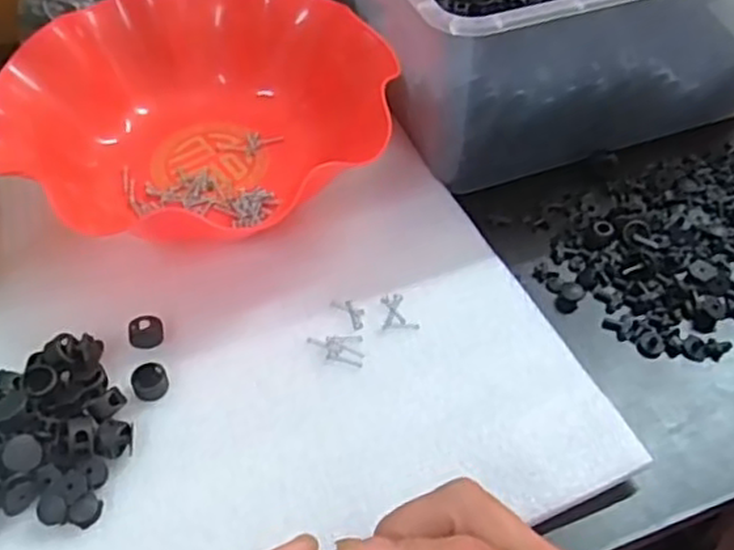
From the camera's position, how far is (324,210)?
448 millimetres

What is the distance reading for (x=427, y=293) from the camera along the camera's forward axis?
413 mm

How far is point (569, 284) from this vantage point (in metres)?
0.424

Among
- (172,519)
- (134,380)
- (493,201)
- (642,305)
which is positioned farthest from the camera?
(493,201)

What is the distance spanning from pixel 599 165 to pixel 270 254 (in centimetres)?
21.5

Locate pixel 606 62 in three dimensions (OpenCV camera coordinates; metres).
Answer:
(0.136, -0.121, 0.425)

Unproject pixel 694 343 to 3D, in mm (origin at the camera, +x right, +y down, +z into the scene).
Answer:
(172, 35, 406)

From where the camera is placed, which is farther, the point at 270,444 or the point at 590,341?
the point at 590,341

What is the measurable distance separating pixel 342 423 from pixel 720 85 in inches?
12.70

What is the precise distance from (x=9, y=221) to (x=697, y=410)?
0.395m

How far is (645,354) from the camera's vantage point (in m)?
0.405

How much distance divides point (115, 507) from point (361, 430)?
11.4 cm

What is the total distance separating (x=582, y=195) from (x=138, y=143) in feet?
0.932

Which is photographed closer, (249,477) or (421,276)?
(249,477)

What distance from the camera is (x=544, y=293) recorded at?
1.402ft

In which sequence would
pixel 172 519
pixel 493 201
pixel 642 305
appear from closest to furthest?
pixel 172 519, pixel 642 305, pixel 493 201

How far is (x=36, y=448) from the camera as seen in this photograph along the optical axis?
1.105 ft

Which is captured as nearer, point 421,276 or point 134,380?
point 134,380

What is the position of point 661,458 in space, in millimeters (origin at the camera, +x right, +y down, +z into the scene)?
(140, 87, 369)

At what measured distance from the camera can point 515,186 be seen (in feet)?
1.553

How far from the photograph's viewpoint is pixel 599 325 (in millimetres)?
414

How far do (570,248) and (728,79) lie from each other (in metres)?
0.157

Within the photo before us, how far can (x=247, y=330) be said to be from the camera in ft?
1.313
